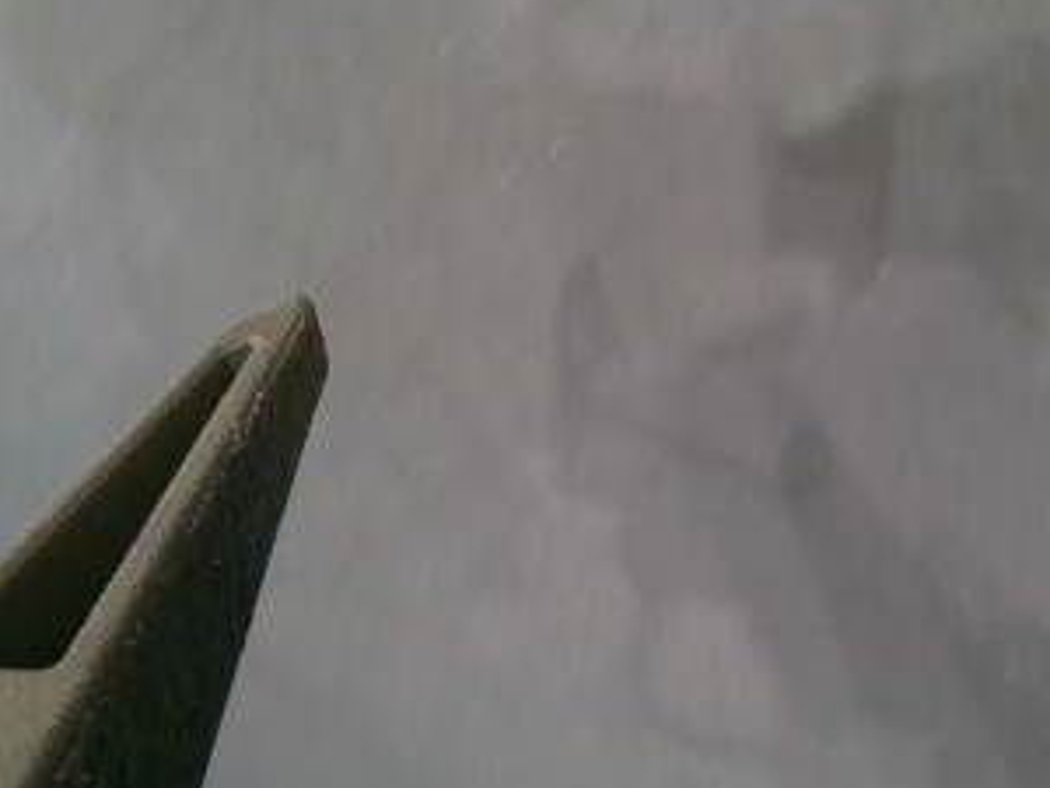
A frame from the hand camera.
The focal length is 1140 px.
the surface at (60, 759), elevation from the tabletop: 18cm
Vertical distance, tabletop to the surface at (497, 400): 0cm
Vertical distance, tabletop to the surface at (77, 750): 18cm
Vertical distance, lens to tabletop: 24cm
